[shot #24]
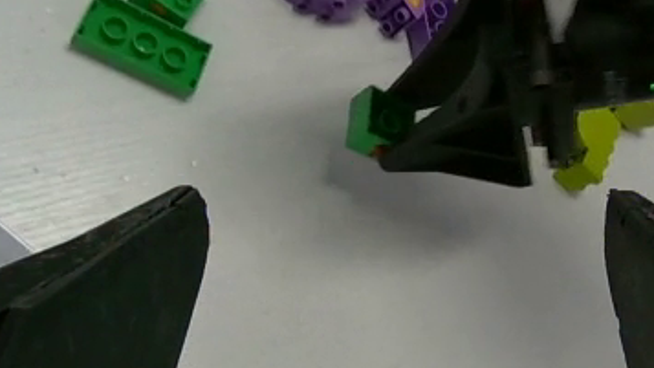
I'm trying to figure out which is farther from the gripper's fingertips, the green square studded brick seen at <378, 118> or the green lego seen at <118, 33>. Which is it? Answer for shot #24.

green lego

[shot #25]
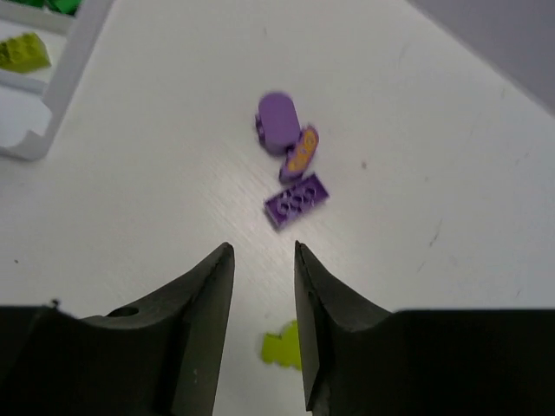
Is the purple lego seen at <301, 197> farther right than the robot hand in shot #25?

Yes.

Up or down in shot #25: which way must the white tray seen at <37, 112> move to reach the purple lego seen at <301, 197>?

down

